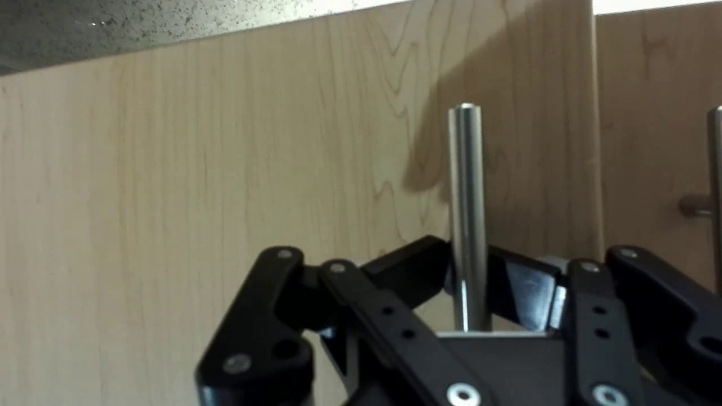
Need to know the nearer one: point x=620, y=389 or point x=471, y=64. Point x=620, y=389
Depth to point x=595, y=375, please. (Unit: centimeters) 7.4 centimeters
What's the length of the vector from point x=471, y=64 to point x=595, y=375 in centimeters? 12.8 centimeters
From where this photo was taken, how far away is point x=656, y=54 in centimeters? 18.3 centimeters
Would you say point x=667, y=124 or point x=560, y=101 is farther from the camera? Point x=667, y=124
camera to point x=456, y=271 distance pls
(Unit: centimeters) 14.3 centimeters
